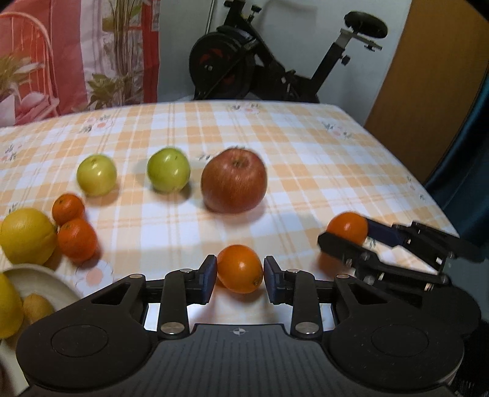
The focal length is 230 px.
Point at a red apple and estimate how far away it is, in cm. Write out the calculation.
Location: (233, 182)
Opposite edges: (201, 180), (267, 180)
Size in the image = 267 - 201 = 66 px
True size ≈ 6.1 cm
Distance from the camera = focal length * true size / size in the image = 230 * 6.1 / 66 = 21.3 cm
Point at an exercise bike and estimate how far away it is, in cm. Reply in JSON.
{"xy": [225, 71], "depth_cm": 113.1}
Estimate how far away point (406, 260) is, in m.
0.22
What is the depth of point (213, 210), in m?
0.23
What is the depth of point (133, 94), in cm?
78.0
